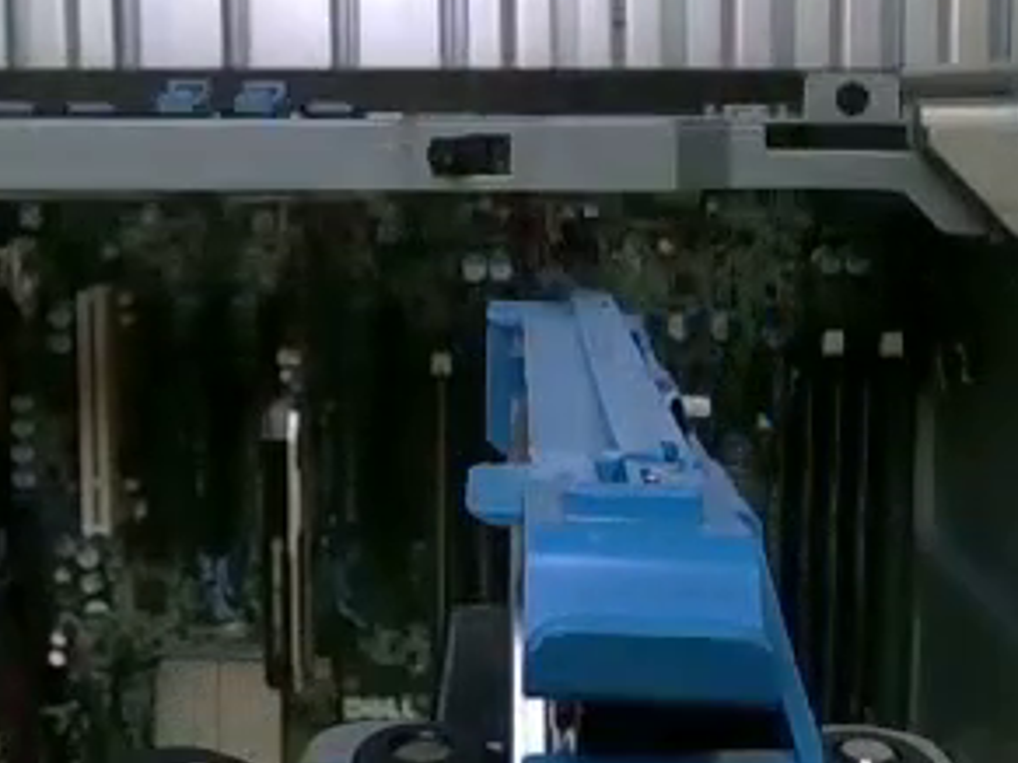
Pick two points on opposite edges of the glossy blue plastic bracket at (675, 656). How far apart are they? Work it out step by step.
Physical span ≈ 2.0 cm
Edge pixels: (522, 680), (788, 640)
Span in pixels = sqrt((788 - 522)^2 + (680 - 640)^2) = 269 px
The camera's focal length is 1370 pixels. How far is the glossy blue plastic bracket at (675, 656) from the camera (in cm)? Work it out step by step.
Distance from the camera = focal length * physical span / span in pixels = 1370 * 2.0 / 269 = 10.2 cm
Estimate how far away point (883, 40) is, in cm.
49.8
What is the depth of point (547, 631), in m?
0.10
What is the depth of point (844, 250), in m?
0.48
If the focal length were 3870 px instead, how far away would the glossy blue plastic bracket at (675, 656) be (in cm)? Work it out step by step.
Distance from the camera = focal length * physical span / span in pixels = 3870 * 2.0 / 269 = 28.8 cm
